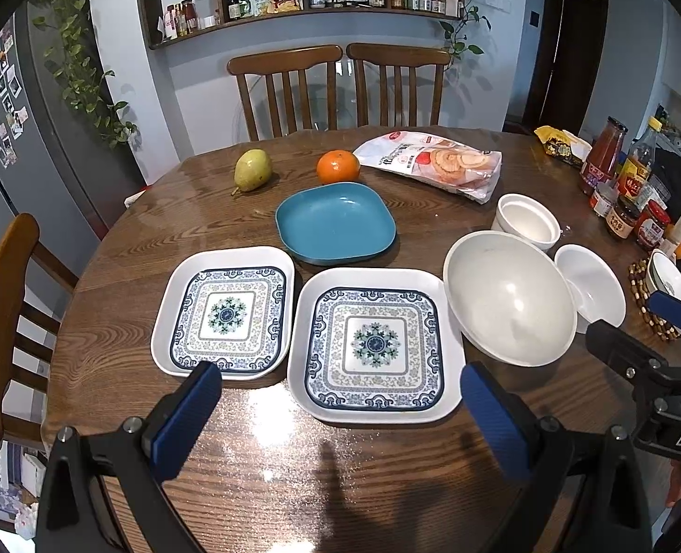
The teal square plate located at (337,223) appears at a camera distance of 0.34 metres.
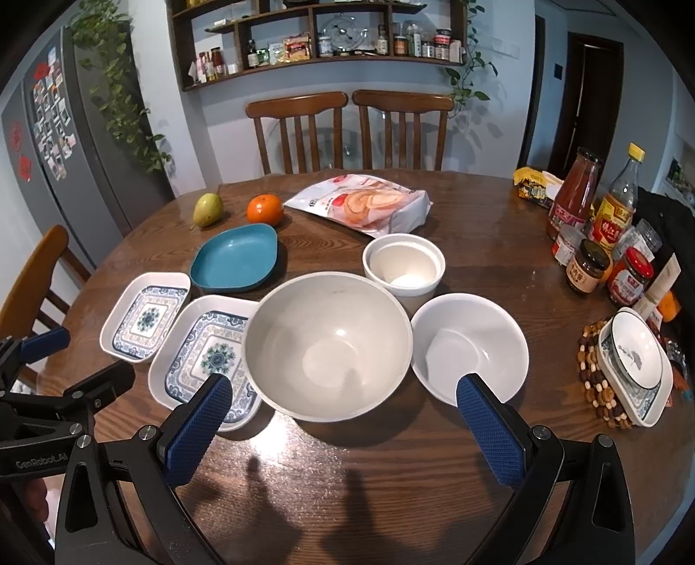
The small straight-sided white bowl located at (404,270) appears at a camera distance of 0.29 metres.
